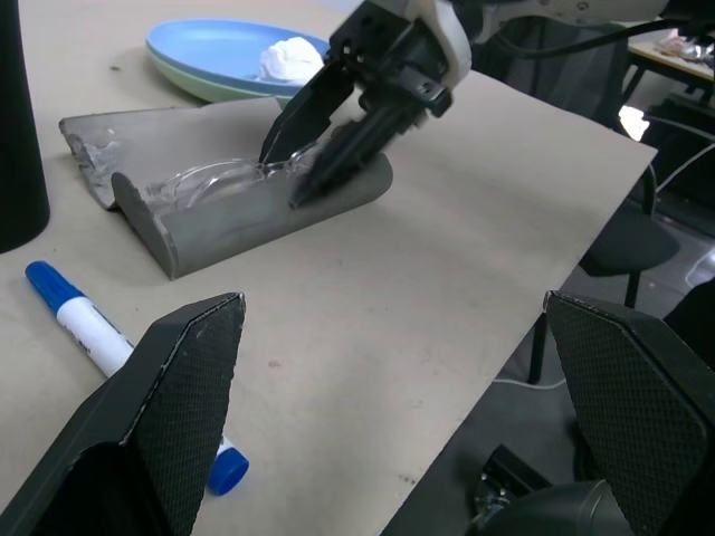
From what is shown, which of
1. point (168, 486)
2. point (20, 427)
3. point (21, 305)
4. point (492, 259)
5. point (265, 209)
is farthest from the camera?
point (492, 259)

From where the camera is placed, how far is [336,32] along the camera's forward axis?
224 mm

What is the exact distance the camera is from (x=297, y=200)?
20.6 cm

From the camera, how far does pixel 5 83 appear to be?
0.14 metres

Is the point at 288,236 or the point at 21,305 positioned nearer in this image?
the point at 21,305

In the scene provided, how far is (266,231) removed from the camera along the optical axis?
7.76 inches

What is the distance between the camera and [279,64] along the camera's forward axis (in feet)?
1.17

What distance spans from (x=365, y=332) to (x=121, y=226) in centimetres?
11.7

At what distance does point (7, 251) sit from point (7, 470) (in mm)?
94

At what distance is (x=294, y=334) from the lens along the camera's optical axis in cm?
16.9

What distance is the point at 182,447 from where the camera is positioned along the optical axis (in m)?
0.07

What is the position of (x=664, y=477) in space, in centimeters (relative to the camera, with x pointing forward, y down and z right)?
(6.3, 3.0, 4.5)

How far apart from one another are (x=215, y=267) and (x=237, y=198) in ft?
0.10

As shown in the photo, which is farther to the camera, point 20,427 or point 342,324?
point 342,324

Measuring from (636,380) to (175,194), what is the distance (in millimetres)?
192

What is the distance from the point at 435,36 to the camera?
8.25 inches

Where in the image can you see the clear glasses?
[213,179]

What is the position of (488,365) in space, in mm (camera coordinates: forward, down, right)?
(182, 40, 55)
